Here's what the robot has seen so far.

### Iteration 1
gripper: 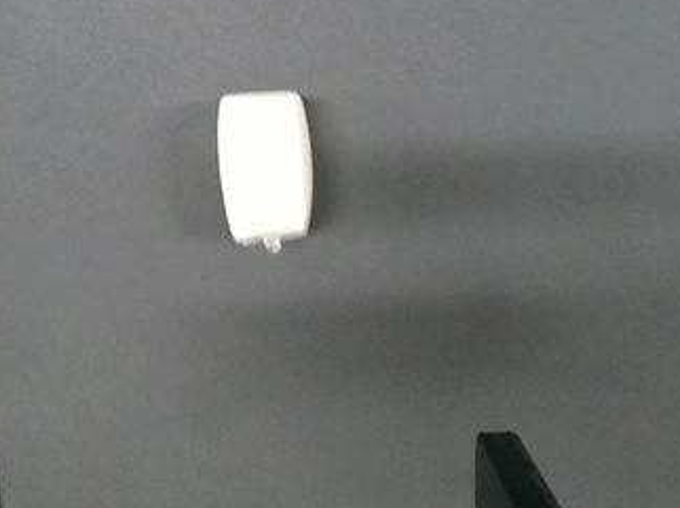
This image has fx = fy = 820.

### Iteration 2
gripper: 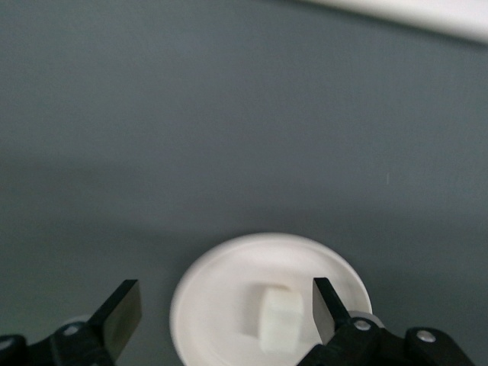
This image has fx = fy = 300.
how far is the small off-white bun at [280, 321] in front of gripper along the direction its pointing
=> around 13.3 cm
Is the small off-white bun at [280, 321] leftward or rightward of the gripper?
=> right
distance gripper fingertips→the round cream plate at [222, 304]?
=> around 15.4 cm

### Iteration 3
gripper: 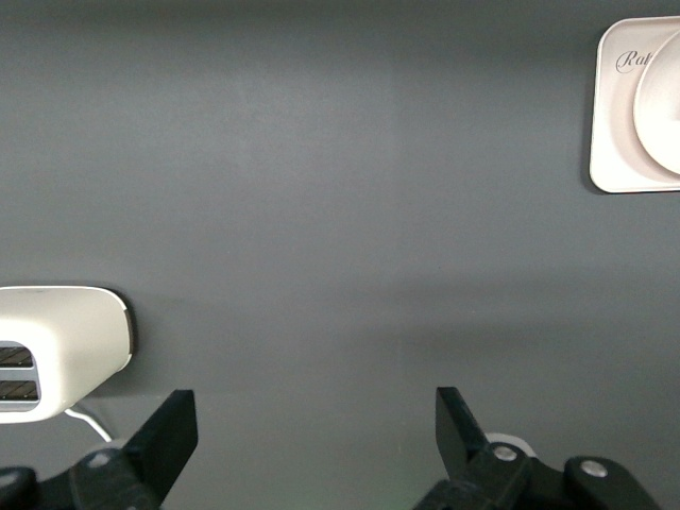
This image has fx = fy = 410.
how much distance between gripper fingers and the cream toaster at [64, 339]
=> around 44.5 cm
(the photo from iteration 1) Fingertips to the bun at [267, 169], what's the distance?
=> around 18.7 cm
